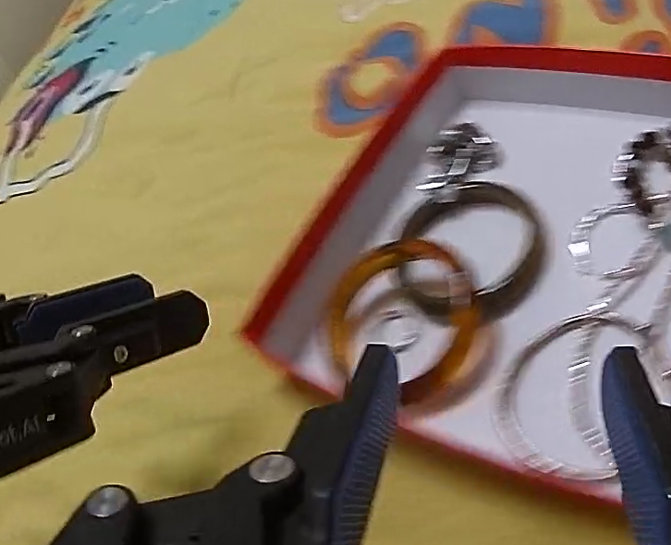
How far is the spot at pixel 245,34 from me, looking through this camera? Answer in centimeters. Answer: Looks like 53.6 cm.
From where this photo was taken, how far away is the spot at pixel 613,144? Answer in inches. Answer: Around 9.9 in.
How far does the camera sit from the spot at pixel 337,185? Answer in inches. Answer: It's about 11.0 in away.
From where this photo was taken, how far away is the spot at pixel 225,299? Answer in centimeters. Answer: I'd say 31.1 cm.
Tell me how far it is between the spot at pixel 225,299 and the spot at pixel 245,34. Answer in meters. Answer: approx 0.337 m
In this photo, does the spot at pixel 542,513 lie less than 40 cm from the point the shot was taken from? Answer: yes
